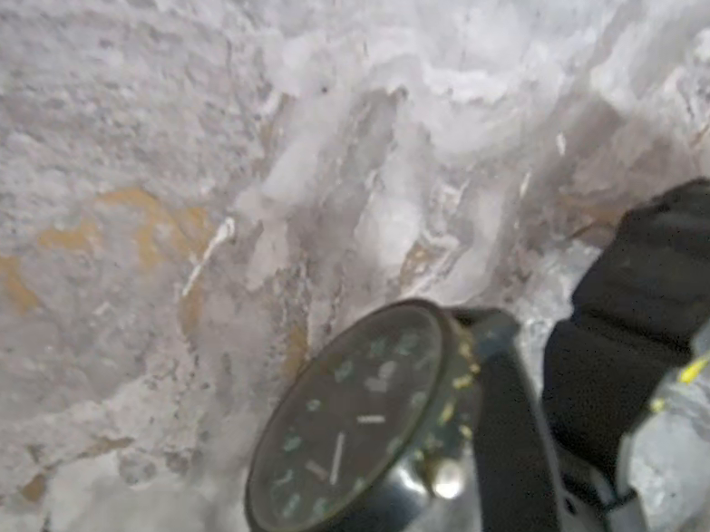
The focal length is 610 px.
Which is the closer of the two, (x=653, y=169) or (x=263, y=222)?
(x=263, y=222)

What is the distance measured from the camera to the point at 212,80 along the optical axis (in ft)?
0.34

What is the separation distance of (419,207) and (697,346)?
50mm

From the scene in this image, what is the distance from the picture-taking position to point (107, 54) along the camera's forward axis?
9.7cm

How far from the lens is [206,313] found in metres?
0.10

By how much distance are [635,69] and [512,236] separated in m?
0.04

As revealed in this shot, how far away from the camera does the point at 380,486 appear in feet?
0.23

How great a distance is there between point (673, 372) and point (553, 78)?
0.06 meters

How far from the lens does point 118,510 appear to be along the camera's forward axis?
9.1cm

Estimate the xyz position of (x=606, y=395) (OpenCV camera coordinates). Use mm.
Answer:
(39, 20, 98)

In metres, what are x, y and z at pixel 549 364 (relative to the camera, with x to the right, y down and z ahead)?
(0.033, 0.017, 0.108)

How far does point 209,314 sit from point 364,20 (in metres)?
0.06

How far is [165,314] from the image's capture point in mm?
97

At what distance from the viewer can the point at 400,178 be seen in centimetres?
11.6

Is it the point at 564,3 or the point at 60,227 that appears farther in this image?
the point at 564,3

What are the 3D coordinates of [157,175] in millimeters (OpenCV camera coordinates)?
(-32, -13, 98)

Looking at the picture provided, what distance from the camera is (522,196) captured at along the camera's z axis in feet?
0.41

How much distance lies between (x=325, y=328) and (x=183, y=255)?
0.090 ft

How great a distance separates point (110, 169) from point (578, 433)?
8.5 cm

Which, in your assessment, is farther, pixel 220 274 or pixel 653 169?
pixel 653 169

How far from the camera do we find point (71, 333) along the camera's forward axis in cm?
9.1
